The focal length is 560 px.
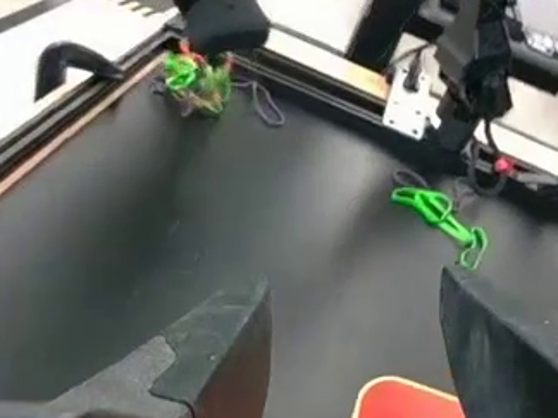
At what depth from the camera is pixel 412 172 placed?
0.64 meters

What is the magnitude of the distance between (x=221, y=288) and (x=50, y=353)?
0.422 ft

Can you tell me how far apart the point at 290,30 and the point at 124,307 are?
8.009 ft

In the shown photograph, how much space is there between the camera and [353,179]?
23.26 inches

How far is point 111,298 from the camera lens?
1.316ft

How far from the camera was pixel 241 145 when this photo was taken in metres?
0.58

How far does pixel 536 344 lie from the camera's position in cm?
7.0

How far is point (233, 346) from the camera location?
72 mm

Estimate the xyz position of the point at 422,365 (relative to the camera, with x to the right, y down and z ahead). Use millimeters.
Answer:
(114, 123, 438)

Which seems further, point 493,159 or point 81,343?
point 493,159

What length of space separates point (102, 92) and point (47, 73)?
0.06 meters

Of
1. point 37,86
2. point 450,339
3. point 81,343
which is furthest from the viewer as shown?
point 37,86

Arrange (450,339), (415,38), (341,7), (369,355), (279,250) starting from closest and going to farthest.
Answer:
(450,339) → (369,355) → (279,250) → (415,38) → (341,7)

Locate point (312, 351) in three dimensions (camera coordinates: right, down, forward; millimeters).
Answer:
(26, 106, 417)

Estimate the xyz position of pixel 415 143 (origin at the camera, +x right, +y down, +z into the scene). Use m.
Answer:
(0.167, -0.079, 0.668)

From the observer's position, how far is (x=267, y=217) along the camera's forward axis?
51.0 centimetres

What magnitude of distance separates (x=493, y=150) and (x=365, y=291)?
31.4cm

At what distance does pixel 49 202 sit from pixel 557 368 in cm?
43.9

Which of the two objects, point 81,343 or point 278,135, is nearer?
point 81,343

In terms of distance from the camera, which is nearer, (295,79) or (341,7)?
(295,79)

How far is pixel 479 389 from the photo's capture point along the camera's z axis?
8.6 cm

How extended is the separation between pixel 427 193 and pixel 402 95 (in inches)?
7.12

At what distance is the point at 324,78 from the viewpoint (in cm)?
71.1
